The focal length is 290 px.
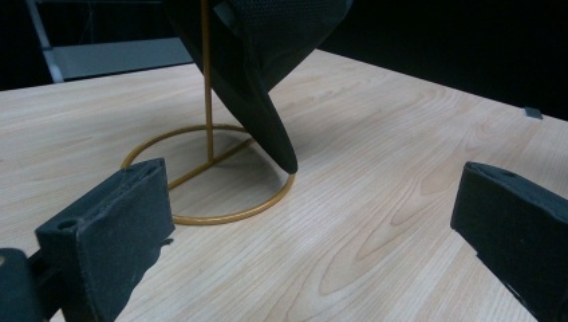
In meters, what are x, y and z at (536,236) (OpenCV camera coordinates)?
(0.058, 0.017, 0.067)

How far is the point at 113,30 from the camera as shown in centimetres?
171.4

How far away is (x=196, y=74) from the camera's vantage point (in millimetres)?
513

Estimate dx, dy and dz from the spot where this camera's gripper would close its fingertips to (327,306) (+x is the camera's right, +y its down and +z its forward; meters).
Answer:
(0.016, 0.077, 0.055)

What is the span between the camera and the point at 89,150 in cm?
28.7

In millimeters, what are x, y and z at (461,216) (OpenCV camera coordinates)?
(54, 17, 88)

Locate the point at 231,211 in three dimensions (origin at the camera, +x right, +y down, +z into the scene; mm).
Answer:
(-42, 39, 229)

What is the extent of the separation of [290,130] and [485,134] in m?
0.266

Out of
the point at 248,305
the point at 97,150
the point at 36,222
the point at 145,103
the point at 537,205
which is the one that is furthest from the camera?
the point at 145,103

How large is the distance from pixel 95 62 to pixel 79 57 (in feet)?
0.241

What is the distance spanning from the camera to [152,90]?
1.420ft

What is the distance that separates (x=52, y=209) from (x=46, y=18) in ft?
5.904

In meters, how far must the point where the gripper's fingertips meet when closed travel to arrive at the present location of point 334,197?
0.146

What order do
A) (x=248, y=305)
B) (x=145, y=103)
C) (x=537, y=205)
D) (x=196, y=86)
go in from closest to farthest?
(x=537, y=205)
(x=248, y=305)
(x=145, y=103)
(x=196, y=86)

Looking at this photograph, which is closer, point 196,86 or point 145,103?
point 145,103

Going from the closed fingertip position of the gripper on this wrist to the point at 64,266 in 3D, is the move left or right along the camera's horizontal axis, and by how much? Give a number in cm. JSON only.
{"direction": "left", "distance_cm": 4.9}

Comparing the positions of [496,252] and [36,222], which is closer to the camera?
[496,252]

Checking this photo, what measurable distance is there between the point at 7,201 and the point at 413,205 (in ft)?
1.065

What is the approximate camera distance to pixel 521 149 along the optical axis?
1.176ft

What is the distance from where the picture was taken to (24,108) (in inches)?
13.98

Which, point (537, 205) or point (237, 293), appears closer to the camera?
point (537, 205)

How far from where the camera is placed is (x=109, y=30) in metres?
1.699

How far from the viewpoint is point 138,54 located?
1630 mm

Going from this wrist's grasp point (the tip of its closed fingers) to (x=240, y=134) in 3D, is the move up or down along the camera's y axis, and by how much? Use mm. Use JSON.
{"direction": "up", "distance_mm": 38}

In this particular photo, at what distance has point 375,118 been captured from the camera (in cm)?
40.3

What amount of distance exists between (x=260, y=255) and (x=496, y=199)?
0.490 ft
